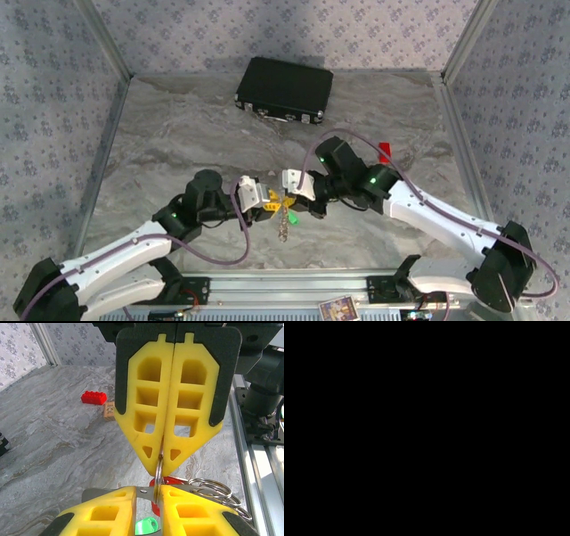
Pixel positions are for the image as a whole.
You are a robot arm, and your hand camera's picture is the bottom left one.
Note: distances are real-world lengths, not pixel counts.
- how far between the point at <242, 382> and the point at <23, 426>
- About 607mm
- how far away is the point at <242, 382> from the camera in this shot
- About 499mm
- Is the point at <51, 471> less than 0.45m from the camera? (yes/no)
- Yes
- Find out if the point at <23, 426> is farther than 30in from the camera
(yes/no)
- No
